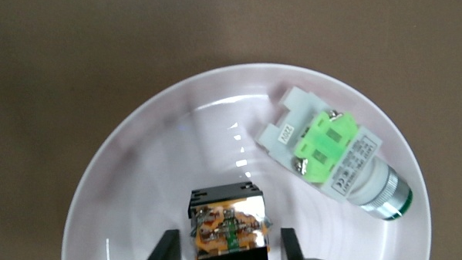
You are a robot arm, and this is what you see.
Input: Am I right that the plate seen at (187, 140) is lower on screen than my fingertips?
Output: No
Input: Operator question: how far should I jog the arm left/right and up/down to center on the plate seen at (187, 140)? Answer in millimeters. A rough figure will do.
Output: Left by 19 millimetres / up by 58 millimetres
